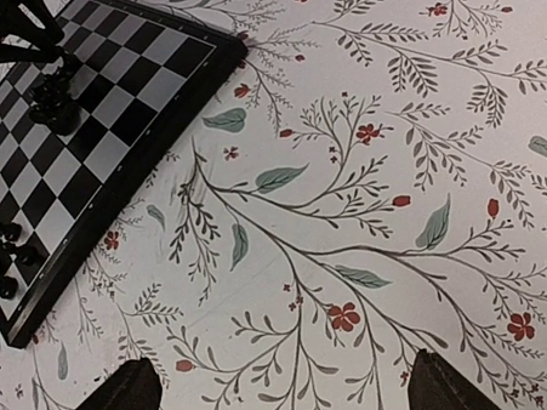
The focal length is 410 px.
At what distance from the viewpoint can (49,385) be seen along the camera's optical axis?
0.243 m

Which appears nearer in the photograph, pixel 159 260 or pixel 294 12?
pixel 159 260

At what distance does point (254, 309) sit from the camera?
0.220m

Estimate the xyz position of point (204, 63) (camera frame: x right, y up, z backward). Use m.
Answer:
(-0.050, 0.100, -0.280)

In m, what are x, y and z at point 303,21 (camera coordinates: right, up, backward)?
(0.023, 0.137, -0.288)

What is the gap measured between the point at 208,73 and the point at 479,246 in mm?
208

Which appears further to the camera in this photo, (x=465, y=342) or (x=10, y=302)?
(x=10, y=302)

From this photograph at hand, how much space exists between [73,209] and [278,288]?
0.157 m

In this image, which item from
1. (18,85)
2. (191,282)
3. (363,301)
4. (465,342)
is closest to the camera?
(465,342)

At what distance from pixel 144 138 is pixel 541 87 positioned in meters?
0.261

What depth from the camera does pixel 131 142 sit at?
27.5 centimetres

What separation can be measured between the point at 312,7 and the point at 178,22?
0.360 ft

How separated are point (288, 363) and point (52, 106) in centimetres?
28.0

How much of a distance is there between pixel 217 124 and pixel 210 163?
0.097ft

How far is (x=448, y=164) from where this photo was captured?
8.41 inches

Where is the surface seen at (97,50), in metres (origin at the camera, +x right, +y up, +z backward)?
(-0.162, 0.138, -0.336)

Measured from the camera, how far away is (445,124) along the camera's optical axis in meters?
0.222

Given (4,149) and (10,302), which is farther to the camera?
(4,149)

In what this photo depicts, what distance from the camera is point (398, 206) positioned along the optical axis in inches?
8.46

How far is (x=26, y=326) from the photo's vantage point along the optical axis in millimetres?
254

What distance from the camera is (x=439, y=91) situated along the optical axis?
0.230 metres

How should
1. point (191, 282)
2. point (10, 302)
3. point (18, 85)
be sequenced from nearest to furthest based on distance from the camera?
point (191, 282) < point (10, 302) < point (18, 85)

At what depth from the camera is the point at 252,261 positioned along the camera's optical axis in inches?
9.10
